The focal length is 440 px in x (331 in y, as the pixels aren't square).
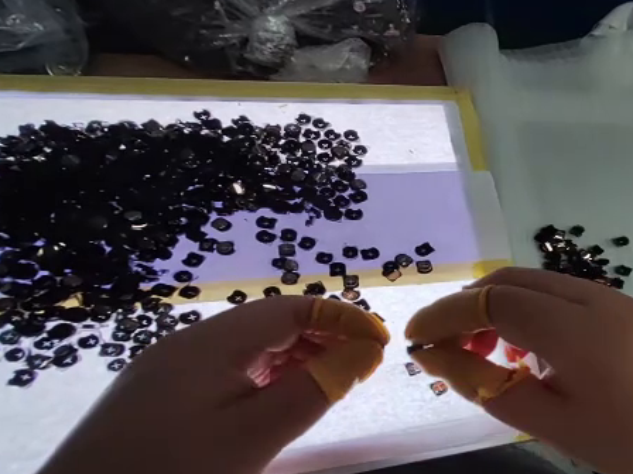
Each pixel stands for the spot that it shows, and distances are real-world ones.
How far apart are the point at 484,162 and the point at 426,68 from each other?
12.6cm

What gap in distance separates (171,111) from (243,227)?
0.099 meters

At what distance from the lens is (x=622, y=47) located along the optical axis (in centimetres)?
34.7

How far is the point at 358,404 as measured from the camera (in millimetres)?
225

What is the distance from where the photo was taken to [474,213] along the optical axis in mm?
261

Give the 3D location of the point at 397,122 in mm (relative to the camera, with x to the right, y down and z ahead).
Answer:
(53, -98, 291)

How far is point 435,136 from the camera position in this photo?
0.935 ft

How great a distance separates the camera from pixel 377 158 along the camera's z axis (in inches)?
11.04

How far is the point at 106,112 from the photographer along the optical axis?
30.3 cm

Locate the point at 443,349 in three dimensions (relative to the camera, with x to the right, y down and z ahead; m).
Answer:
(0.047, 0.056, 0.157)

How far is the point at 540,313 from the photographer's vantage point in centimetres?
12.2

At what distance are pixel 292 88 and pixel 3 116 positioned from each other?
0.498 ft

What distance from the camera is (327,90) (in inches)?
12.29

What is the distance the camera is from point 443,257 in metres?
0.249

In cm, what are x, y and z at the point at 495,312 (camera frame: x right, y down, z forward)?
(5.7, 3.2, 13.1)
